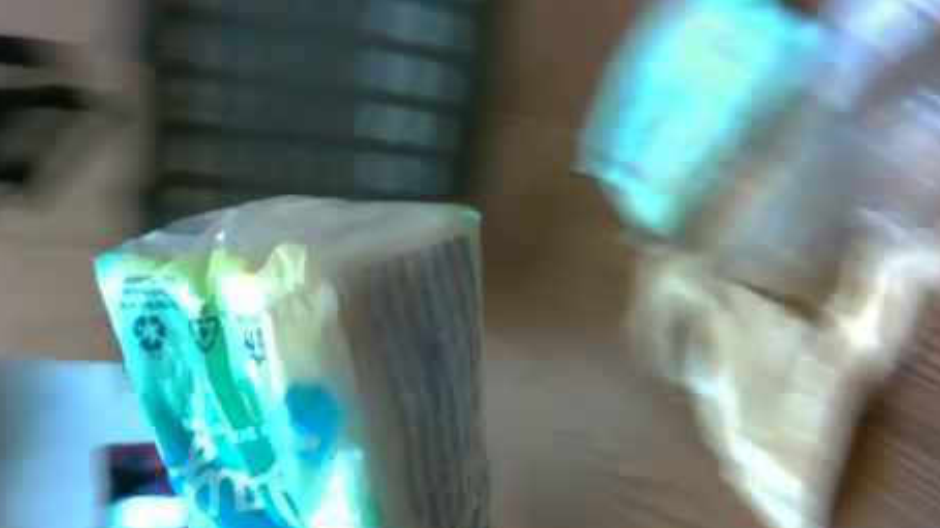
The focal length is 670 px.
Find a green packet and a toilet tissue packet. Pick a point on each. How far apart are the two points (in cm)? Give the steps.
Green packet: at (713, 61), depth ≈ 29.4 cm
Toilet tissue packet: at (292, 303), depth ≈ 7.6 cm
Difference in the image plane ≈ 19.3 cm
Depth difference = 29.4 - 7.6 = 21.8 cm
Straight-line distance = √(difference in the image plane² + depth difference²) = √(19.3² + 21.8²) = 29.1 cm
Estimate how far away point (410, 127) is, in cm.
53.0
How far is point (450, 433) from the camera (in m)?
0.092
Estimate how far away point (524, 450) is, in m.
0.493
